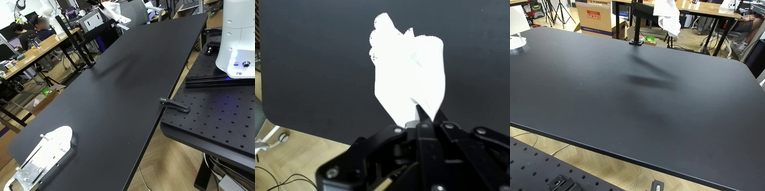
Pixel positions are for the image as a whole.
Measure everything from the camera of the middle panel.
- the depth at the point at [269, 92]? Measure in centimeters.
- 59.4 cm
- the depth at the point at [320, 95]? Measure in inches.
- 21.6 in
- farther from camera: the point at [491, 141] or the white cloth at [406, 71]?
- the white cloth at [406, 71]
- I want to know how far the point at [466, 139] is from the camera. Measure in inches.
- 4.1 in
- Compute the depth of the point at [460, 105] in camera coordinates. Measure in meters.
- 0.451 m
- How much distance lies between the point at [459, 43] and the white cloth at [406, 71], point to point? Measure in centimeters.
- 30.4 cm
